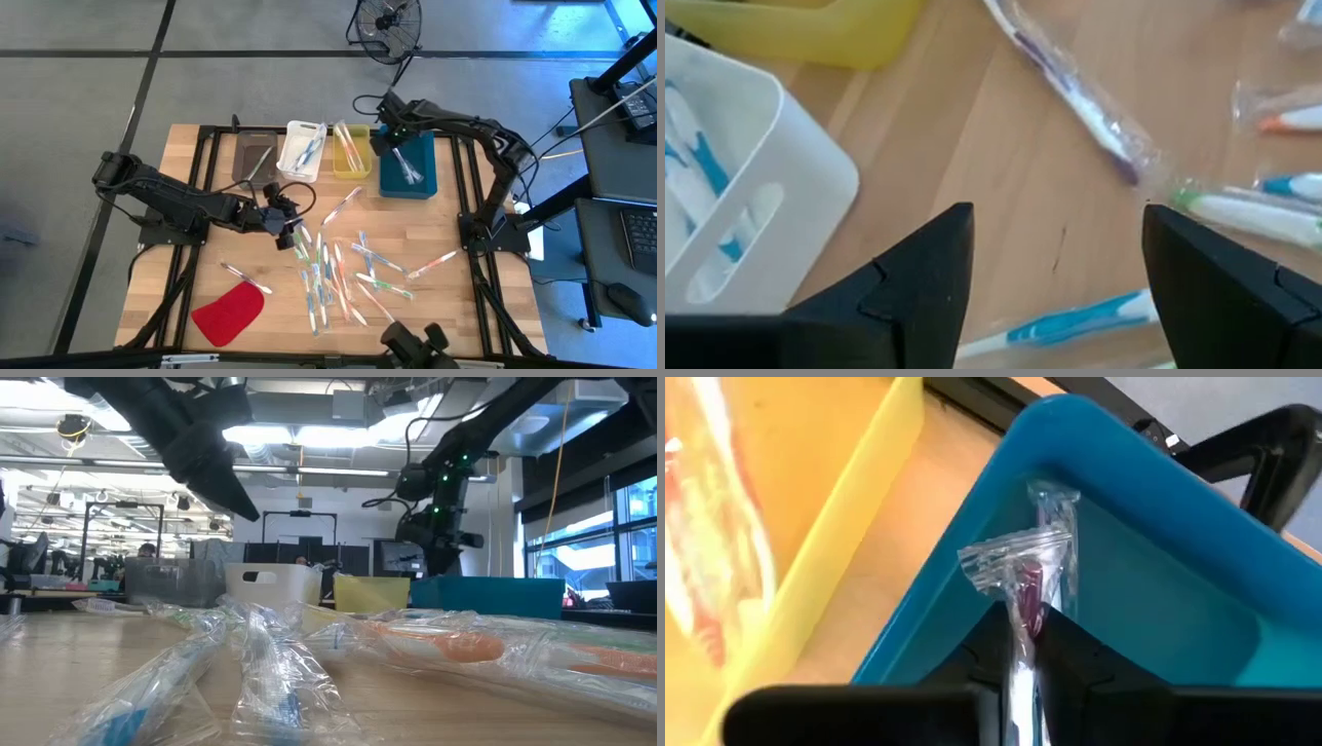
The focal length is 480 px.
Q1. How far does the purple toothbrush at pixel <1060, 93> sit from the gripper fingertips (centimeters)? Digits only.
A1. 16

